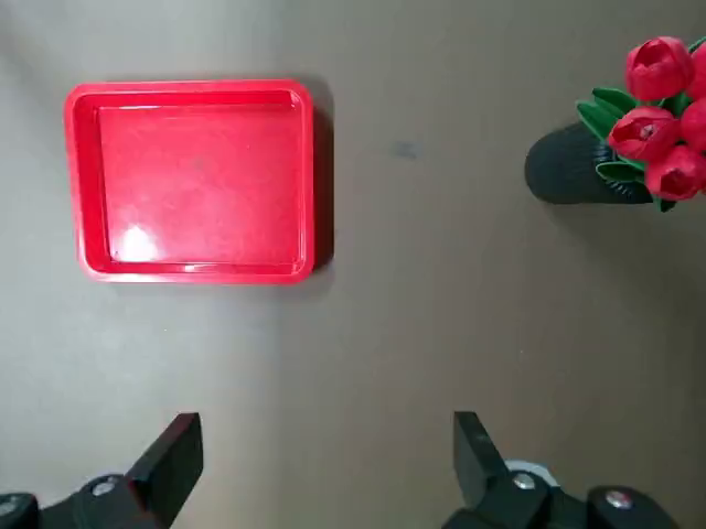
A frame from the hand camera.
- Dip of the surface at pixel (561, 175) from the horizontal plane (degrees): 89
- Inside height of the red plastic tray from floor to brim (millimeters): 30
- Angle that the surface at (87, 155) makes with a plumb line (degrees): 25
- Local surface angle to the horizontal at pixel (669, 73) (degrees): 31
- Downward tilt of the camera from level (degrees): 81
